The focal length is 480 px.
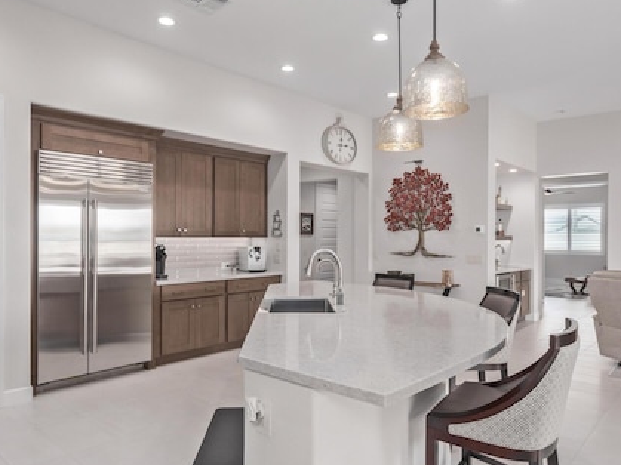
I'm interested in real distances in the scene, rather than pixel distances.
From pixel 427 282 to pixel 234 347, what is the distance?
272 cm

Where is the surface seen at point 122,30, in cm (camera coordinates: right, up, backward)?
(-164, 176, -425)

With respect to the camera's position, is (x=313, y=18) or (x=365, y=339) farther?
(x=313, y=18)

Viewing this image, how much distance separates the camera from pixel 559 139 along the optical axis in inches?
286

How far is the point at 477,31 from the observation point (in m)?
4.25

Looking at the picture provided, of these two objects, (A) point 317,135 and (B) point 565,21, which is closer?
(B) point 565,21

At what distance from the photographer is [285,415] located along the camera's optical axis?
164cm

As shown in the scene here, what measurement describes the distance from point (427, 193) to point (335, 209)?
2.39 metres

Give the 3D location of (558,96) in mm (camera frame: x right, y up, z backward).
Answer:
(3131, 1707, -6125)

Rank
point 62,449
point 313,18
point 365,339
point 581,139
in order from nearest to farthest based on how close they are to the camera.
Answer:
1. point 365,339
2. point 62,449
3. point 313,18
4. point 581,139

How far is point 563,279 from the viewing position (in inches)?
494

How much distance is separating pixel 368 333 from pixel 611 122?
647 centimetres

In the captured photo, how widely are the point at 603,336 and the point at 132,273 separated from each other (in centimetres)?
476

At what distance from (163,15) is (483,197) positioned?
163 inches

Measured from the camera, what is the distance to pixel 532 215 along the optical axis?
7.73 metres

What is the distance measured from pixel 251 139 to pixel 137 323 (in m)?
2.35

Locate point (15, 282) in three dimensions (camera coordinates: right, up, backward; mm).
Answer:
(-2276, -387, -3682)

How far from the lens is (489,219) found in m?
6.00

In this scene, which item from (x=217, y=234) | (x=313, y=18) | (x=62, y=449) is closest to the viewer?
(x=62, y=449)

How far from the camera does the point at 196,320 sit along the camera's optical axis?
16.5 ft

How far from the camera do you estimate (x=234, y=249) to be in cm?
609

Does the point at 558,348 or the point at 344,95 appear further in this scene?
the point at 344,95

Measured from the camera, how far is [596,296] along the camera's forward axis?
488 centimetres
